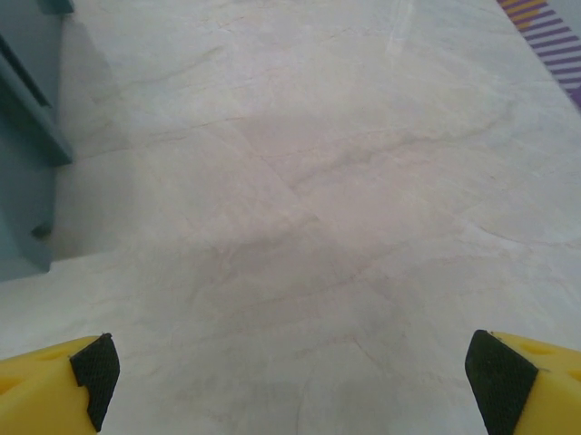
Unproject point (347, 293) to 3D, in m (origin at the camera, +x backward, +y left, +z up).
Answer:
(-0.175, -0.030, -0.036)

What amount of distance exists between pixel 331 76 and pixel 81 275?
19.7 cm

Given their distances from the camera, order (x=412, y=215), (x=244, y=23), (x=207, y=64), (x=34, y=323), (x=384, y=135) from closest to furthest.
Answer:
(x=34, y=323), (x=412, y=215), (x=384, y=135), (x=207, y=64), (x=244, y=23)

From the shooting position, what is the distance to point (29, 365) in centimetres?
7.3

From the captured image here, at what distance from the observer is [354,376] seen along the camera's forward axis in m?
0.157

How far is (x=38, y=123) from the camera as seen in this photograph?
0.164m

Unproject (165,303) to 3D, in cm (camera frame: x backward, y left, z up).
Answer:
(-16.7, 5.7, -4.0)

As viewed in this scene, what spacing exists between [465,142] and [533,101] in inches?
2.81

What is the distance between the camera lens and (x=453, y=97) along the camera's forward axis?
244 mm

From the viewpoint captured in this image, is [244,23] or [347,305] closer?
[347,305]

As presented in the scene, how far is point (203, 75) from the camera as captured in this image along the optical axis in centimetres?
23.9

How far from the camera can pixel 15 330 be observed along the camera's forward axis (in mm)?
157

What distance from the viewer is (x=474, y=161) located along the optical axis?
21.9 centimetres

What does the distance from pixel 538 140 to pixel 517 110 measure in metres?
0.027

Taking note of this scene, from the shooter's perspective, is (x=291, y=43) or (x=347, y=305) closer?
(x=347, y=305)

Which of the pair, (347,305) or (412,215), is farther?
(412,215)

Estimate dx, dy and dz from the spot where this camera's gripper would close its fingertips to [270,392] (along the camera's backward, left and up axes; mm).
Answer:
(-59, 8, -40)

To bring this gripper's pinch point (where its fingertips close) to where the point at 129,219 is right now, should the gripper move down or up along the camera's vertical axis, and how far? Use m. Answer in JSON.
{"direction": "up", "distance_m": 0.035}

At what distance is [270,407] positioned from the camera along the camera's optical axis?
149 millimetres

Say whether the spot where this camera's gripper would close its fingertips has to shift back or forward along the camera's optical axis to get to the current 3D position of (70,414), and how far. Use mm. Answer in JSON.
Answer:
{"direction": "back", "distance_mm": 18}

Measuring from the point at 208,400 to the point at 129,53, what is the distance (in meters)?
0.227

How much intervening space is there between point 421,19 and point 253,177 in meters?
0.204

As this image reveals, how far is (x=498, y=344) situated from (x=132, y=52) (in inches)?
10.61

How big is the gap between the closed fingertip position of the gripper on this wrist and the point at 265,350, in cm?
7.2

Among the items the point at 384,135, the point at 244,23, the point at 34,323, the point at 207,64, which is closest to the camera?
the point at 34,323

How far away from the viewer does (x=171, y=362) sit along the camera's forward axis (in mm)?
155

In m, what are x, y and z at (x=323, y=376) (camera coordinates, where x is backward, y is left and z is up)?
(-0.156, -0.016, -0.070)
